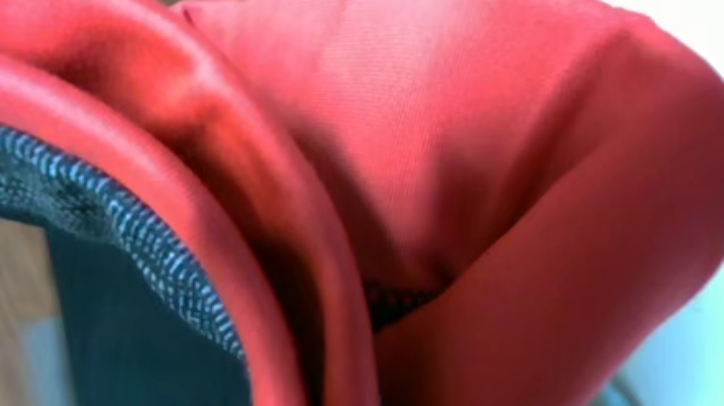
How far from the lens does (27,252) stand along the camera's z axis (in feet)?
1.059

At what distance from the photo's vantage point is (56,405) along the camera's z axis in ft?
0.880

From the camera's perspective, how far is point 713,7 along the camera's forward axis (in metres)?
0.249

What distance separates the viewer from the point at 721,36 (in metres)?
0.251

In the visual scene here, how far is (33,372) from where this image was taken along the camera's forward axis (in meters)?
0.283

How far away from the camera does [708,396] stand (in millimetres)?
316

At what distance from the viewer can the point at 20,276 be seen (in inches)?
12.40

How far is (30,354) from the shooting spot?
0.289 metres
